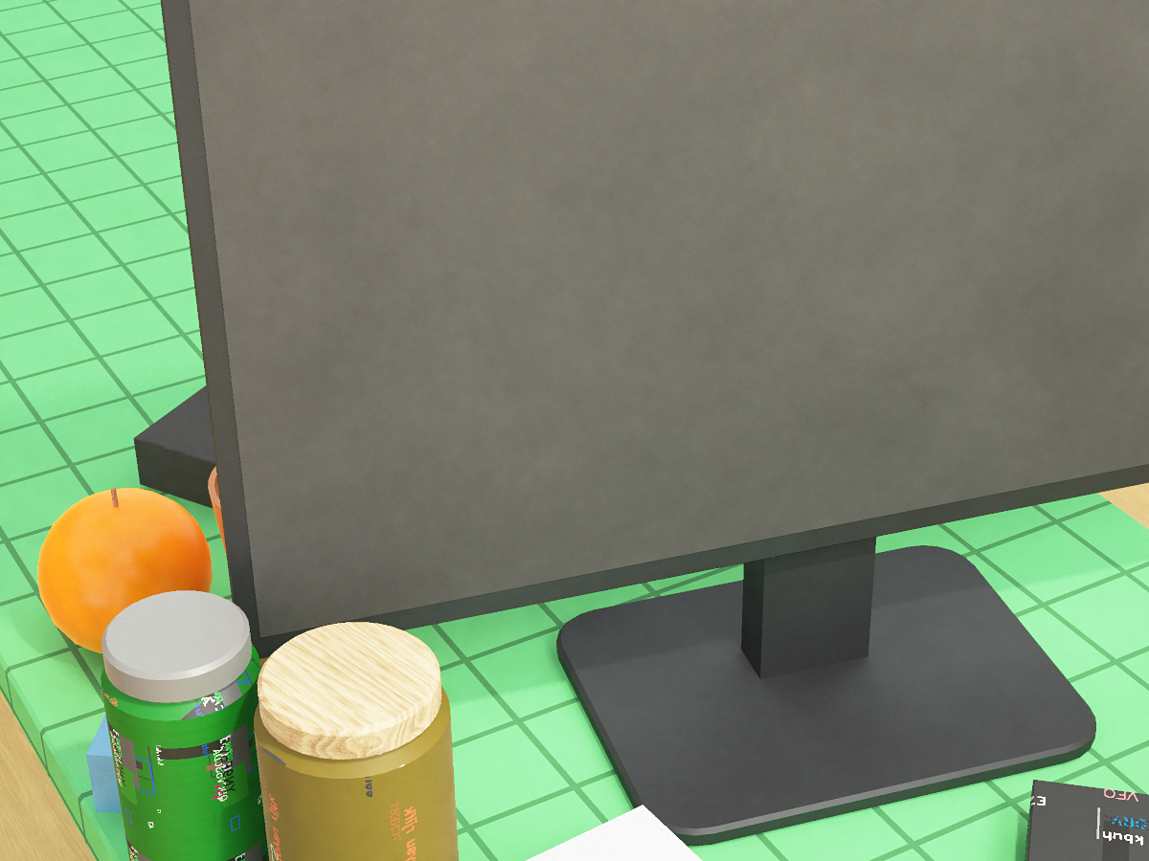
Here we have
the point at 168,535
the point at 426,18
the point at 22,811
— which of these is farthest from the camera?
the point at 22,811

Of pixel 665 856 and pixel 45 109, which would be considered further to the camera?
pixel 45 109

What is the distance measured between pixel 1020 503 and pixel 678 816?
0.218 metres

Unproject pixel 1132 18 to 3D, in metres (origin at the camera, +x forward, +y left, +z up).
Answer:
(0.908, -0.228, 0.168)

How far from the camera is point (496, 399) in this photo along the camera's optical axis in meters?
0.907

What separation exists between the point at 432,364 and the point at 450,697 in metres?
0.223

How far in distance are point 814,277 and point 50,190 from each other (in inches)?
30.20

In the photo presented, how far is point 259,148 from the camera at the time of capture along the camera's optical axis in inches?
32.29

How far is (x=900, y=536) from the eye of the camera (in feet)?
3.805

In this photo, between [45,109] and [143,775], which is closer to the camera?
[143,775]

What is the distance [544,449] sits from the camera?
36.50 inches

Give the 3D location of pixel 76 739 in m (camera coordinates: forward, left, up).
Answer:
(1.029, 0.231, -0.143)

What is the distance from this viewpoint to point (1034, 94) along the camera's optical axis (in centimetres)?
91.2

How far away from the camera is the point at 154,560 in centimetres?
104.2

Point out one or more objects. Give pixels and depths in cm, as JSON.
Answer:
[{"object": "monitor", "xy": [678, 353], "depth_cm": 92.3}]

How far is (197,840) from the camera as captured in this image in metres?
0.901

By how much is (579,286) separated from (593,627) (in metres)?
0.243

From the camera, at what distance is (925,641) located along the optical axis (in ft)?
3.499
